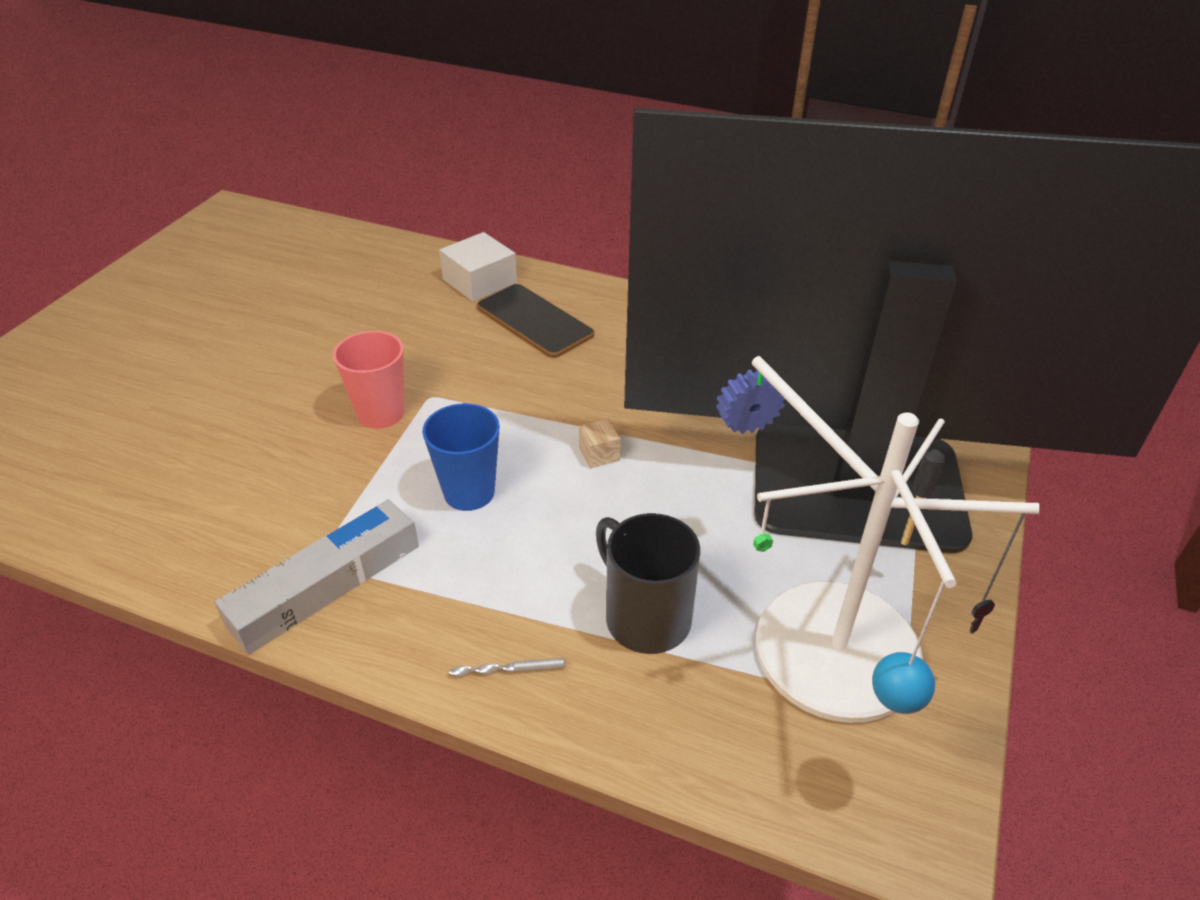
Range to the ball at x=903, y=683?
Answer:
63.3cm
Would you say the block at x=599, y=443 sits under 60cm away from the camera?
Answer:
nope
Where along the depth axis is the spot at pixel x=679, y=553, counting from the camera?
Answer:
84.4cm
Estimate the distance between the camera and the phone at x=535, y=320.
Answer:
120.8cm
Work out which of the spot at pixel x=502, y=309 and the spot at pixel x=567, y=704 is closer to the camera.
Answer:
the spot at pixel x=567, y=704
Less than 45cm from the camera: is that where the key at x=980, y=613 is?
Answer:
nope
